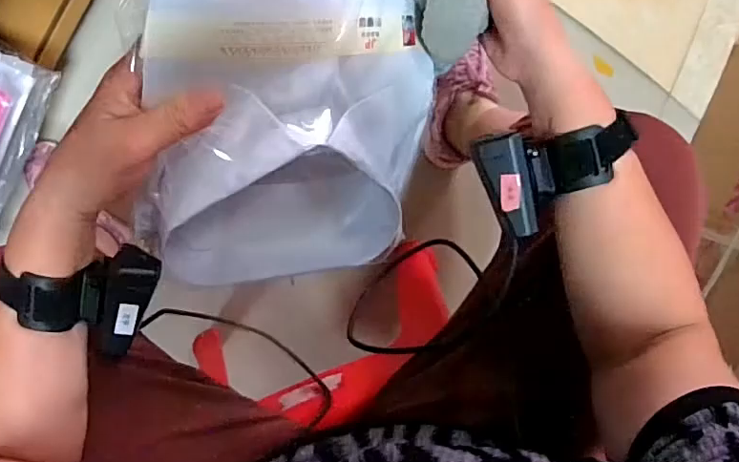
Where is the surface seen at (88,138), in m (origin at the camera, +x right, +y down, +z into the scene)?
(-0.147, -0.046, 0.281)

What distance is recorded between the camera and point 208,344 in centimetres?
85.6

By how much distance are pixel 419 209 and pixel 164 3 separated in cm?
61.3

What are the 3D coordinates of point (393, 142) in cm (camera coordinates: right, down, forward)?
(1.6, -5.8, 38.5)

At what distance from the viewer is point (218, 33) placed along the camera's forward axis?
27.6 centimetres

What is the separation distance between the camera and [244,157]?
323 millimetres

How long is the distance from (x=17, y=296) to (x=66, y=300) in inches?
1.20

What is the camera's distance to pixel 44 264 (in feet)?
0.982

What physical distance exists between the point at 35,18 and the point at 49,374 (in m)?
0.523

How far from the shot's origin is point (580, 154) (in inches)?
13.56

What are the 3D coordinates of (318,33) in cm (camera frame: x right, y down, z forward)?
(-2.7, -10.8, 30.9)

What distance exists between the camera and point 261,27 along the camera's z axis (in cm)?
28.6

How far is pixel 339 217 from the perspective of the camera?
1.429ft

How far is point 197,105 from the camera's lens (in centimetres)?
29.9

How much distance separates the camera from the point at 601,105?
13.62 inches
